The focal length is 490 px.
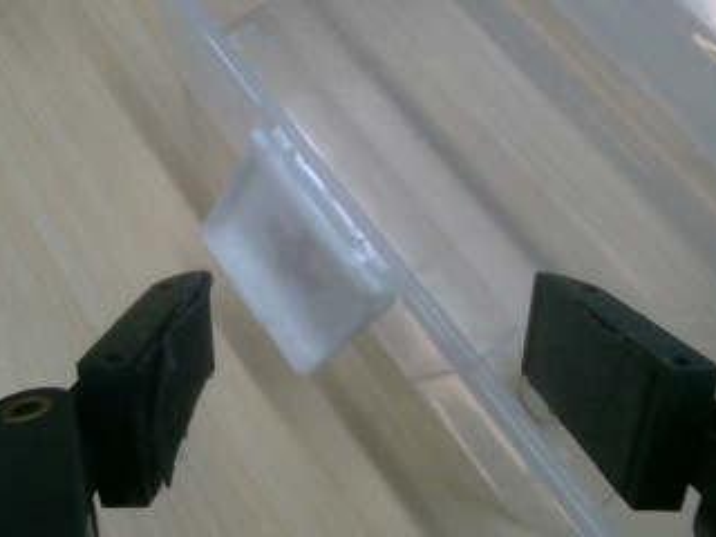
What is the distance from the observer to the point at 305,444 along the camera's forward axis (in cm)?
21.5

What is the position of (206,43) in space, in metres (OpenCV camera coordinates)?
(-0.084, -0.125, 0.263)

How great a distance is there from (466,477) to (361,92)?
7.84 inches

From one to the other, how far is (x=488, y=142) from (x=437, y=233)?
0.061 metres

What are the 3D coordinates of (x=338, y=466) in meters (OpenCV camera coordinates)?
(-0.009, 0.087, 0.214)

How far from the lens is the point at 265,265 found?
175 mm

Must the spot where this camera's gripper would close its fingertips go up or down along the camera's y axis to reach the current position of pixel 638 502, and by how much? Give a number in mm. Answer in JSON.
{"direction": "down", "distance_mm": 29}

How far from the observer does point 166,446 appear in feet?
0.245

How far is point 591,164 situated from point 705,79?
9.3cm

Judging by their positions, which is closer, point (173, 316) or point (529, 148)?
point (173, 316)

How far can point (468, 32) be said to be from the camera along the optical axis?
0.926 feet

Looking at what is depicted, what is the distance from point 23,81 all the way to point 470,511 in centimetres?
30.9

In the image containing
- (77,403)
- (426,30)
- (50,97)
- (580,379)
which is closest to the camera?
(77,403)

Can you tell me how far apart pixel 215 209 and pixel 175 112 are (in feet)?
0.349

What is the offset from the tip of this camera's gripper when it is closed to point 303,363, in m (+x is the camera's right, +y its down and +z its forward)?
(-0.020, 0.027, 0.056)

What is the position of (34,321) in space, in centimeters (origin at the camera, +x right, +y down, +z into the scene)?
(-15.0, 2.5, 21.5)

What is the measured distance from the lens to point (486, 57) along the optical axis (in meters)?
0.279

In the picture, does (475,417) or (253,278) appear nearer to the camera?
(253,278)

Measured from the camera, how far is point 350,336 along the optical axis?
0.159 meters

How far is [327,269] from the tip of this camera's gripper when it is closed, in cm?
4.2

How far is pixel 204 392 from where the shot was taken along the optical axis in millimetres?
216

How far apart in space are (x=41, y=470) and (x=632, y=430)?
0.080 metres

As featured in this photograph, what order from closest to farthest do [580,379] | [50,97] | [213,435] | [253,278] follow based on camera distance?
[580,379] < [253,278] < [213,435] < [50,97]

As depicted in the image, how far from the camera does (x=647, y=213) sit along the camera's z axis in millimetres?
263

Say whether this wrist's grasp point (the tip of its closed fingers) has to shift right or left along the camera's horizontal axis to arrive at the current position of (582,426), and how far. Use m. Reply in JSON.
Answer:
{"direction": "right", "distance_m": 0.038}

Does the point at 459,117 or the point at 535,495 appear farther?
the point at 459,117

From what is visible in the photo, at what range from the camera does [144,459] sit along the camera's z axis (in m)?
0.068
